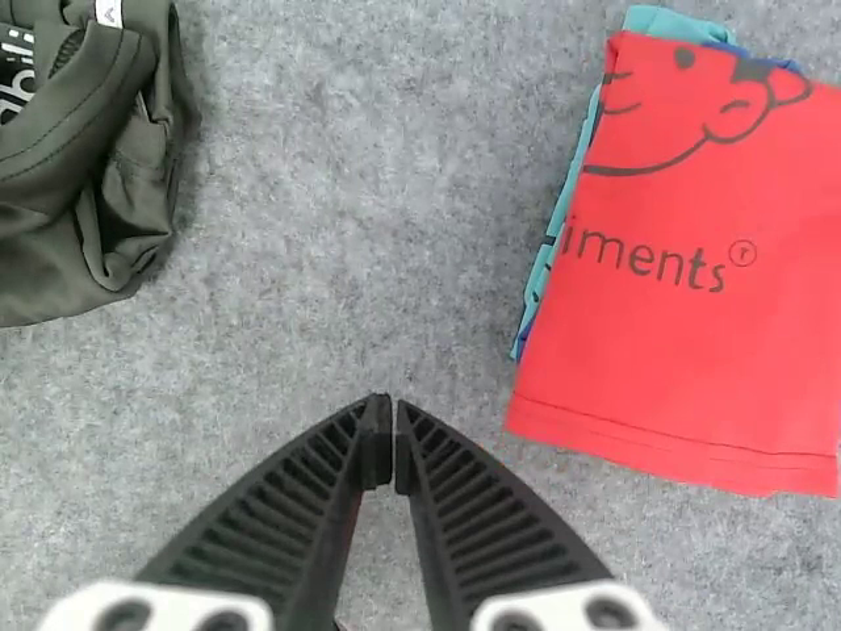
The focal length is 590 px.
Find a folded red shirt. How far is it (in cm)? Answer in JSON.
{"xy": [682, 262], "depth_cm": 25.0}
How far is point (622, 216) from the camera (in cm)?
24.4
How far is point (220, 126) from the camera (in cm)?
26.5
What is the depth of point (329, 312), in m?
0.28
